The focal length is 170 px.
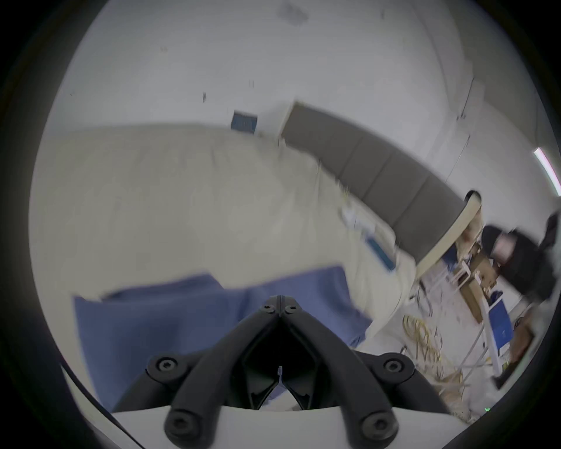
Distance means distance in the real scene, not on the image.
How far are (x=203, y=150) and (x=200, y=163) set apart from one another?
0.391 feet

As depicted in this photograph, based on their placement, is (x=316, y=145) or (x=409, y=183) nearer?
(x=409, y=183)

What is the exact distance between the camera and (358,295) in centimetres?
30.8

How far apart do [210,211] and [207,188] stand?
81 mm

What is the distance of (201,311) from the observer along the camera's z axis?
178 millimetres

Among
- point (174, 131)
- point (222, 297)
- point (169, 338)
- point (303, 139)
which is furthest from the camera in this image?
point (303, 139)

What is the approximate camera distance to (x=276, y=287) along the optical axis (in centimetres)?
25.6

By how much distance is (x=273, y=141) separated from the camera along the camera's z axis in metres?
0.94

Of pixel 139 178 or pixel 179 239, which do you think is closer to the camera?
pixel 179 239

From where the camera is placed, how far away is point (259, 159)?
616 millimetres

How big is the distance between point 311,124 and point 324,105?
1.793 feet

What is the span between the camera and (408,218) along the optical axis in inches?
18.27

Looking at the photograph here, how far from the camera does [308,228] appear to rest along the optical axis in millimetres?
405

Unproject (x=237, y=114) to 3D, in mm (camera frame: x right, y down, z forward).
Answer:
(-291, -738, 918)

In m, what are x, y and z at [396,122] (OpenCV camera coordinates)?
(1.008, -0.893, 1.026)

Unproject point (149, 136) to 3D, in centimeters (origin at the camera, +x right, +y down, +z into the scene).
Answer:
(-53.8, -36.1, 47.1)

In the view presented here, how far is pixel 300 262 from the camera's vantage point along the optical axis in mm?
319

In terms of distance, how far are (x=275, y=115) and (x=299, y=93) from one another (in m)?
0.26

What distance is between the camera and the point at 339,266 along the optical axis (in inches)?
13.51

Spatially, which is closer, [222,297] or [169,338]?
[169,338]

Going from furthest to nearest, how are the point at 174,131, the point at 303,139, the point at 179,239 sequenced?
the point at 303,139, the point at 174,131, the point at 179,239

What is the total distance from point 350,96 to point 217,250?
1667 mm

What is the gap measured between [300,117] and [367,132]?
0.51 meters
